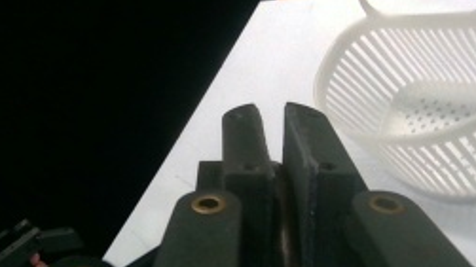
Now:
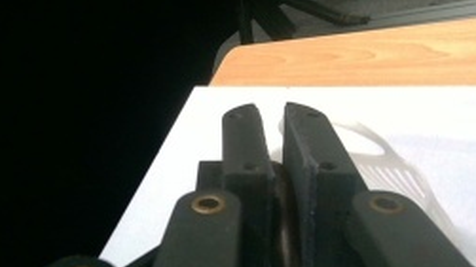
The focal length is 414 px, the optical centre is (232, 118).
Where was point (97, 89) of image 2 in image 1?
[160, 23]
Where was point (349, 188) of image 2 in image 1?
on the gripper
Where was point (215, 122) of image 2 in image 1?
[281, 32]
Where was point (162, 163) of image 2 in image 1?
[225, 76]
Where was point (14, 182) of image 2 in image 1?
[83, 109]
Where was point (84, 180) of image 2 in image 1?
[147, 112]
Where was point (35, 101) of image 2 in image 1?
[101, 31]
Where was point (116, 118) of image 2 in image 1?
[178, 52]
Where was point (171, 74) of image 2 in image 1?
[233, 11]
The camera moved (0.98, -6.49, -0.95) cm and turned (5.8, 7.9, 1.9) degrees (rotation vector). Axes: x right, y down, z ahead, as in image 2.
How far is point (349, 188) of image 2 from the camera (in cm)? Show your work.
Match in image 1: it moves with the camera, so can't triangulate
Estimated depth ≈ 7.5 cm
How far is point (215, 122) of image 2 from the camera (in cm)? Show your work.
Match in image 1: (281, 32)
Lens distortion: small
Without the rotation = (281, 32) rotated by (-5.8, -7.9, -1.9) degrees = (221, 75)
Disparity in y = 75 - 122 = -47 px
Pixels from centre = 75 - 118 = -43 px
Depth = (focal length * move down - pixels from centre * move ahead) / disparity = (414 * (-6.49) - (-43) * (-0.95)) / (-47) = (-2686.86 - 40.85) / (-47) = -2727.71 / (-47) = 58.0 cm
